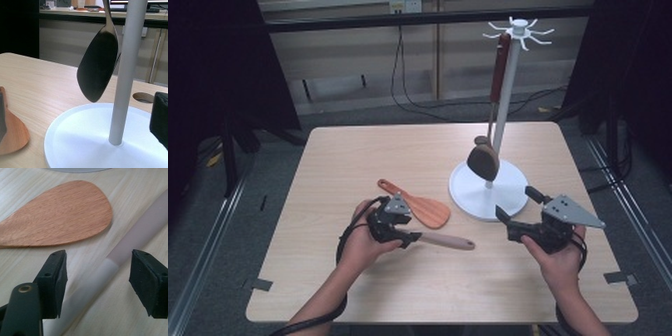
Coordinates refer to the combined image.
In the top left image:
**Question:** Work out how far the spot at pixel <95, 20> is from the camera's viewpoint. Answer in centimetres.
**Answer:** 110.5 cm

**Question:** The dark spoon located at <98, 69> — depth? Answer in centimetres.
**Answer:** 19.1 cm

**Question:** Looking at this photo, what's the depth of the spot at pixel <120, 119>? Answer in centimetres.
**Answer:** 24.3 cm

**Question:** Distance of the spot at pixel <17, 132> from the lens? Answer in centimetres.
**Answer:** 27.2 cm

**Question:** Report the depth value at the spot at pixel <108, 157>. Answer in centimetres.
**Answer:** 23.8 cm

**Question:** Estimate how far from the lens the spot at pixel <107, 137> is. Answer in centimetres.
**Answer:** 27.3 cm

